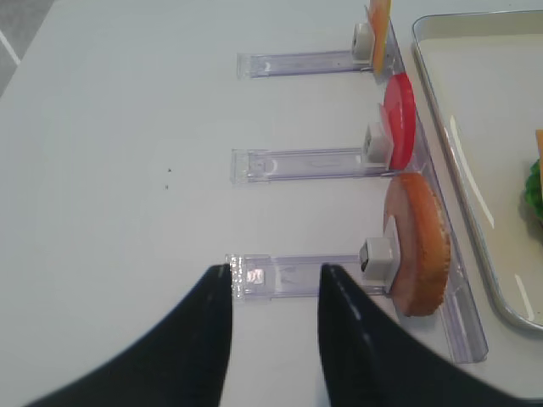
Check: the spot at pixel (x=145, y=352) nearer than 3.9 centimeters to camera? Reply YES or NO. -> NO
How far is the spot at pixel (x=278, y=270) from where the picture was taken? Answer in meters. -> ~0.347 meters
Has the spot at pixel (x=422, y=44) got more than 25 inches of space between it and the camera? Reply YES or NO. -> NO
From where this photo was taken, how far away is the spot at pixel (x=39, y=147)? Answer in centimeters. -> ~46.1 centimeters
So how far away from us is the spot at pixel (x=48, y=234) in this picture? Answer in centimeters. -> ~39.4 centimeters
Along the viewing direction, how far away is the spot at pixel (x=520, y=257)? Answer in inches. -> ~12.8 inches
